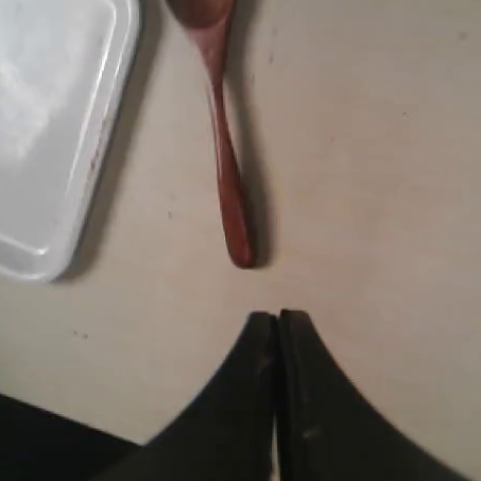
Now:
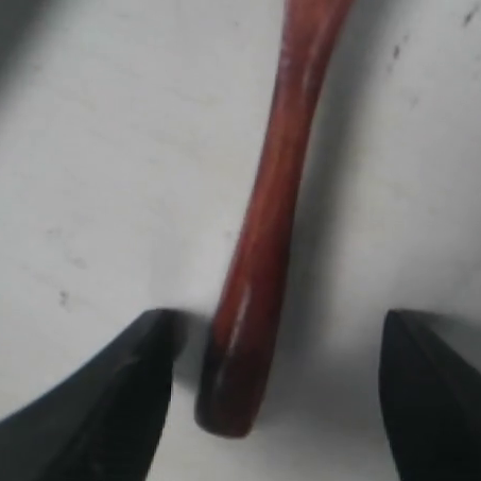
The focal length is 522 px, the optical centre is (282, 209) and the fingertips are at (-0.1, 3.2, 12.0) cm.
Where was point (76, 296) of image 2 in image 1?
[175, 213]
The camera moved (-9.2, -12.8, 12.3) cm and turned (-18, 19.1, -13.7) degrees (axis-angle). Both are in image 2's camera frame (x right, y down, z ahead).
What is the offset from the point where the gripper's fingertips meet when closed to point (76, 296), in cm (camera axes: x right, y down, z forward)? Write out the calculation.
Same point in image 1: (175, 213)
Lens distortion: small
Without the rotation = (175, 213) rotated by (18, -19.1, 13.7) degrees = (-16, -24)
Shift in y = -24 - 296 = -320 px
Pixels from centre = -24 - 209 = -233 px
Depth = (focal length * move down - pixels from centre * move ahead) / shift = (522 * (-12.8) - (-233) * 12.3) / (-320) = (-6681.6 - (-2865.9)) / (-320) = -3815.7 / (-320) = 11.9 cm
Right of the camera = (x - centre x) * depth / focal length = (76 - 282) * 11.9 / 522 = -4.7 cm
Down from the camera = (y - centre y) * depth / focal length = (296 - 209) * 11.9 / 522 = 2.0 cm
From the fingertips = (right, down, depth) - fingertips = (-4.7, 2.0, 11.9) - (-0.1, 3.2, 12.0) = (-4.6, -1.2, -0.1) cm
Between the fingers? maybe
